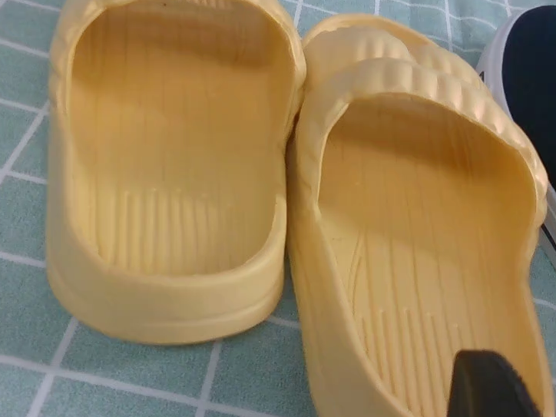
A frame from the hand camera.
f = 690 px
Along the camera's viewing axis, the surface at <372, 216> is 28.1cm out.
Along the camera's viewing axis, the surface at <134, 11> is 31.1cm out.
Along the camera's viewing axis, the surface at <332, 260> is 23.9cm out.
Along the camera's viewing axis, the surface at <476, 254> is 27.5cm out.
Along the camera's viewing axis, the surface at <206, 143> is 28.7cm out.
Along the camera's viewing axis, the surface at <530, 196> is 26.6cm out.
